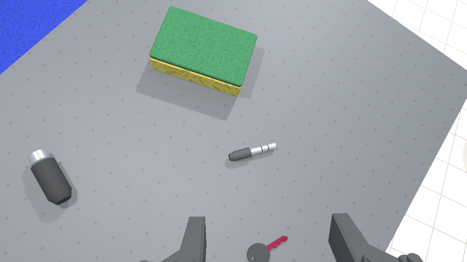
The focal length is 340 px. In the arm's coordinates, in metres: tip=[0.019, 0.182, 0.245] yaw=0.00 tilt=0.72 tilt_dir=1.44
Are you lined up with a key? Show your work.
Key: at (263, 250)
Where the gripper would land if lowered straight down: (222, 231)
Offset right in the picture ≈ 0.040 m
Offset up in the picture ≈ -0.019 m
Picture right, in the arm's axes = (cos(yaw), sin(yaw)) = (cos(0.00), sin(0.00)) = (1.000, 0.000)
Picture up, in the arm's axes = (-sin(yaw), cos(yaw)) = (0.000, 1.000)
Move = offset right · picture right + offset up · picture up = 0.040 · (1.000, 0.000) + (-0.019) · (0.000, 1.000) = (0.040, -0.019) m
Target = tip + move = (0.019, 0.182) + (0.040, -0.019) = (0.059, 0.163) m
Distance to move = √(0.040² + (-0.019)²) = 0.044 m
Lined up (within 0.02 m)? 0.044 ≥ 0.02, so no
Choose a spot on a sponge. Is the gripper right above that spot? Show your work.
Sponge: at (203, 51)
Where the gripper would land if lowered straight down: (222, 231)
Offset right in the picture ≈ -0.021 m
Offset up in the picture ≈ 0.185 m
Picture right, in the arm's axes = (cos(yaw), sin(yaw)) = (cos(0.00), sin(0.00)) = (1.000, 0.000)
Picture up, in the arm's axes = (-sin(yaw), cos(yaw)) = (0.000, 1.000)
Move = offset right · picture right + offset up · picture up = -0.021 · (1.000, 0.000) + 0.185 · (0.000, 1.000) = (-0.021, 0.185) m
Target = tip + move = (0.019, 0.182) + (-0.021, 0.185) = (-0.002, 0.367) m
Distance to move = √((-0.021)² + 0.185²) = 0.186 m
Lined up (within 0.02 m)? 0.186 ≥ 0.02, so no
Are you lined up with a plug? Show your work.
Plug: at (249, 151)
Where the gripper would land if lowered straight down: (222, 231)
Offset right in the picture ≈ 0.029 m
Offset up in the picture ≈ 0.080 m
Picture right, in the arm's axes = (cos(yaw), sin(yaw)) = (cos(0.00), sin(0.00)) = (1.000, 0.000)
Picture up, in the arm's axes = (-sin(yaw), cos(yaw)) = (0.000, 1.000)
Move = offset right · picture right + offset up · picture up = 0.029 · (1.000, 0.000) + 0.080 · (0.000, 1.000) = (0.029, 0.080) m
Target = tip + move = (0.019, 0.182) + (0.029, 0.080) = (0.048, 0.262) m
Distance to move = √(0.029² + 0.080²) = 0.085 m
Lined up (within 0.02 m)? 0.085 ≥ 0.02, so no
